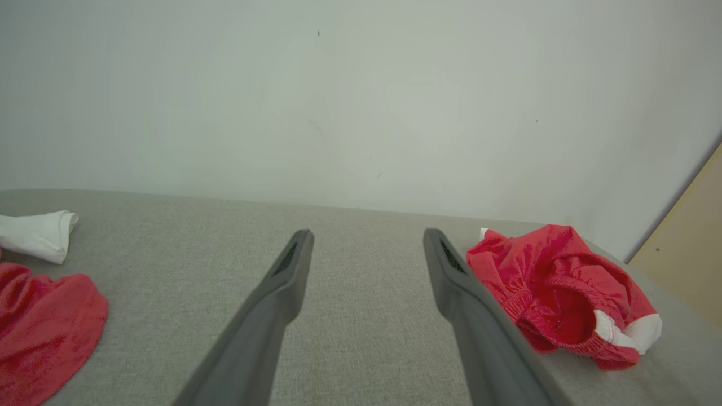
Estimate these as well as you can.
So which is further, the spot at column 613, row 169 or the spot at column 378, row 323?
The spot at column 613, row 169
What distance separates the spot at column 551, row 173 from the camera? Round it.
79 centimetres
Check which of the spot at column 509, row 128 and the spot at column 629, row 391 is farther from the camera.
The spot at column 509, row 128
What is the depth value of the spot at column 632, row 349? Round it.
21 centimetres
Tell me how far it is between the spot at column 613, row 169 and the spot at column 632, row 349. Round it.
89 centimetres
